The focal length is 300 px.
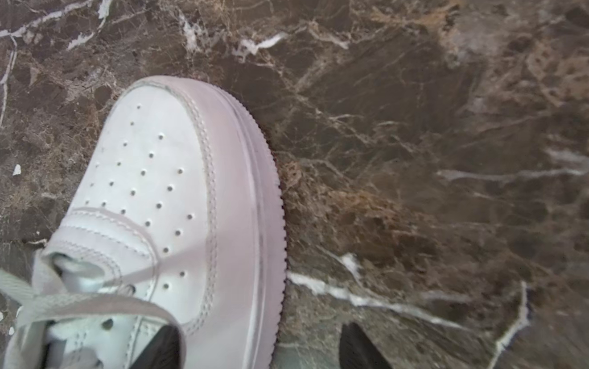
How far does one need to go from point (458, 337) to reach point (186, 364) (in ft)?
0.356

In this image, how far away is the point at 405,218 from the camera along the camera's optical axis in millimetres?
141

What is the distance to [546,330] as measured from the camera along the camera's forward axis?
0.126 meters

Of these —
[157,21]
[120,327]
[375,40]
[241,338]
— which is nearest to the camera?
[120,327]

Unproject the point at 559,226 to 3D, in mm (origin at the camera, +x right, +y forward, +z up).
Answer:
(98, 126, -14)

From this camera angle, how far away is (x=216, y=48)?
0.172 meters

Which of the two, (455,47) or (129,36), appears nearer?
(455,47)

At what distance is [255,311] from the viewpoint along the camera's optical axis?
12.7 cm

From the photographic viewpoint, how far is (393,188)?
14.2 centimetres

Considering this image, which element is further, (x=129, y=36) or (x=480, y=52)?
(x=129, y=36)

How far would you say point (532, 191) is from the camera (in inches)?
5.09

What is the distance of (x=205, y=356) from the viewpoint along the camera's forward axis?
114mm

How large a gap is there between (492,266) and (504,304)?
0.014 meters

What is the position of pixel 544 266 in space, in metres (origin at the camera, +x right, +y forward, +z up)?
(0.093, 0.127, -0.028)

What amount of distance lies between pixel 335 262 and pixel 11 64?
0.306 metres

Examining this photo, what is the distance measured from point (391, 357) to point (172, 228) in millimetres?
107

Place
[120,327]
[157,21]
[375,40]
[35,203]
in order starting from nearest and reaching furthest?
1. [120,327]
2. [375,40]
3. [157,21]
4. [35,203]

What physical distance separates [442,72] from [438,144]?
0.030 meters

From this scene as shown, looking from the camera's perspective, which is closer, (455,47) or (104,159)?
(104,159)

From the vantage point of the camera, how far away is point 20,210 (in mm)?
213

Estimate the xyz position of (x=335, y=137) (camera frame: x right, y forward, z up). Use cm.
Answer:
(1.9, 15.1, 2.2)

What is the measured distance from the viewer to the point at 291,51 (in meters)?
0.159

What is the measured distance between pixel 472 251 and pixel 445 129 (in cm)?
4.8
